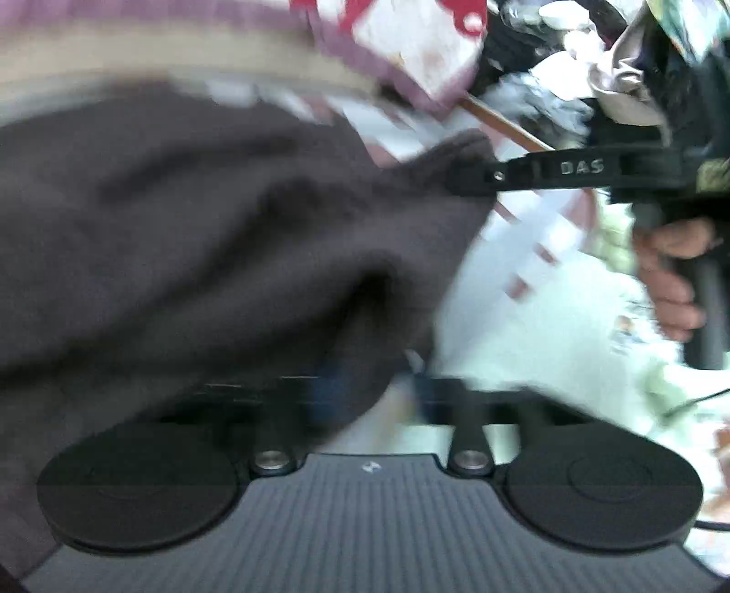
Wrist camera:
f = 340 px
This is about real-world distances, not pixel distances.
The distance separating the spot at pixel column 543, row 51 and the spot at pixel column 123, row 72 is roughly 81.3 cm.
The spot at pixel column 315, row 15 and the spot at pixel column 557, row 51 are 57.5 cm apart.
Out of the spot at pixel column 543, row 51 and the spot at pixel column 353, row 46, closest to the camera is the spot at pixel column 353, row 46.
The spot at pixel column 315, row 15 lies at roughly 34.9 cm from the camera.
The spot at pixel column 557, row 51 lies at roughly 54.4 cm from the camera.
